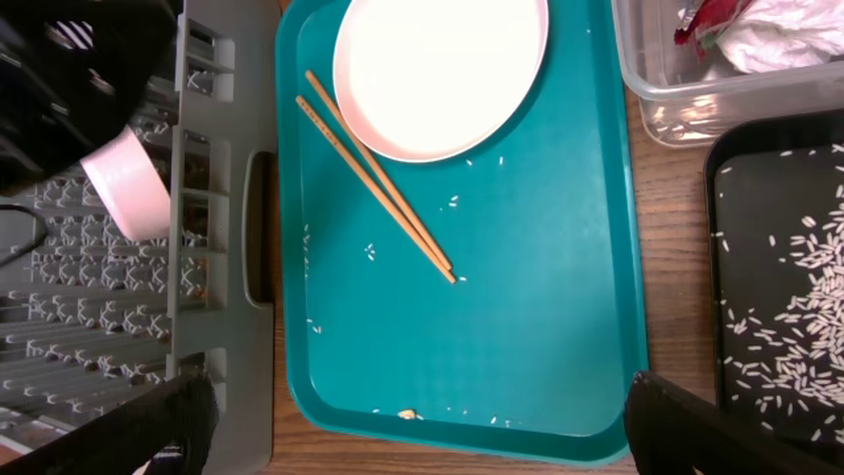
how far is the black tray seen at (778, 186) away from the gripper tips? Close to 10.7 in.
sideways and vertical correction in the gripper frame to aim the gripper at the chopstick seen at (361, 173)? It's 2.1 in left and 1.4 in down.
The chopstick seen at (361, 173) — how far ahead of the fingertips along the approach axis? Roughly 11.7 in ahead of the tips.
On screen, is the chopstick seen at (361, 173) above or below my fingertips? The chopstick seen at (361, 173) appears above the fingertips in the photo.
